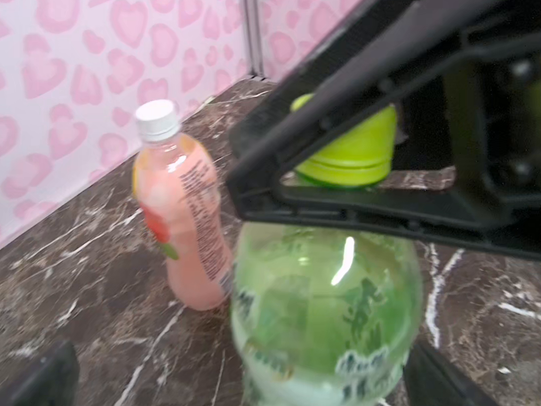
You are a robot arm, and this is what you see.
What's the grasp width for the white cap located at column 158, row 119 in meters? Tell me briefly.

Approximately 0.030 m.

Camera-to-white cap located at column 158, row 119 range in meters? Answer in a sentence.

The white cap located at column 158, row 119 sits about 0.243 m away.

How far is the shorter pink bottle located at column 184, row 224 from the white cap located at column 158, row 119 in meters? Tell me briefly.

Around 0.084 m.

